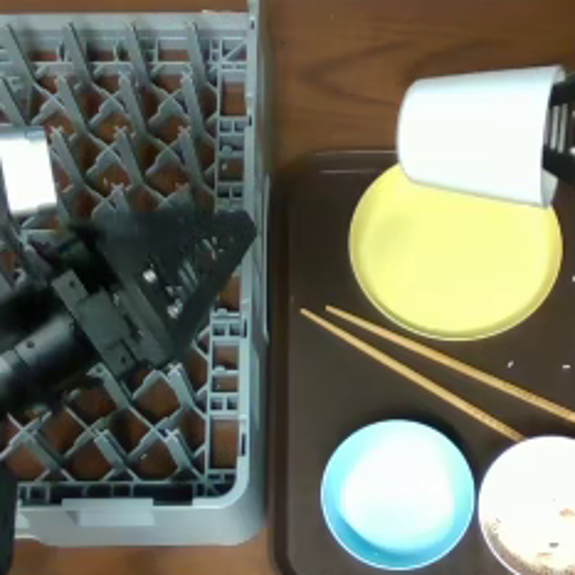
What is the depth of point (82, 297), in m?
0.541
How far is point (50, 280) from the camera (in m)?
0.536
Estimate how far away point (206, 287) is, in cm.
55.5
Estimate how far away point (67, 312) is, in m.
0.541
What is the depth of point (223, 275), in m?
0.559
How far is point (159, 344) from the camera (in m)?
0.540
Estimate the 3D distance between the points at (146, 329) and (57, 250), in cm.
8.2
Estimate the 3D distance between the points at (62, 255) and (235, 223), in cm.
9.5
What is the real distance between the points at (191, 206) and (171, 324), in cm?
12.2
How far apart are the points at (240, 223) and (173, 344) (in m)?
0.070
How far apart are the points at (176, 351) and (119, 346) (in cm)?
3.0
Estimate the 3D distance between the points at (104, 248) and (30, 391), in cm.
9.5
